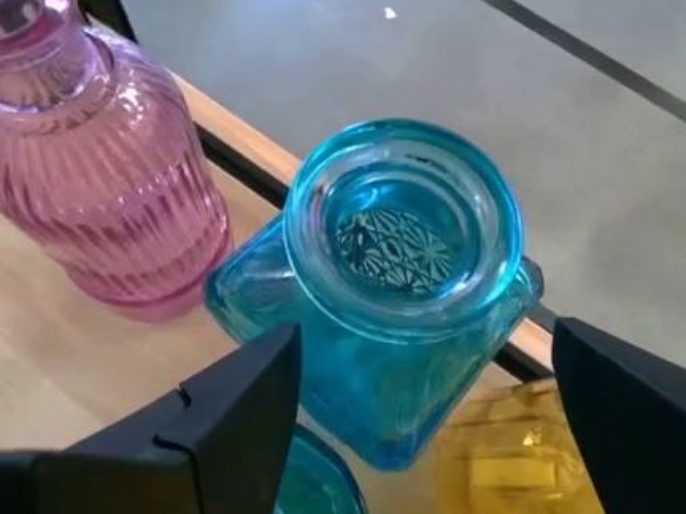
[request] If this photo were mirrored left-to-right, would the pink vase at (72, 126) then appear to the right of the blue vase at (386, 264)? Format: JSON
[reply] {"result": "yes"}
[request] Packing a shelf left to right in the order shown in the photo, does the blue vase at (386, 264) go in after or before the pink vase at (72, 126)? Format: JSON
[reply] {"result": "after"}
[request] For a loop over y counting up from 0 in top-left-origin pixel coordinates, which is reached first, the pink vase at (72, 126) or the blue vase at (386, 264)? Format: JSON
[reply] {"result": "the pink vase"}
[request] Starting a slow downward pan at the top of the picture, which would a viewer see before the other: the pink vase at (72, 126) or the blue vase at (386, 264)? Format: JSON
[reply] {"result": "the pink vase"}
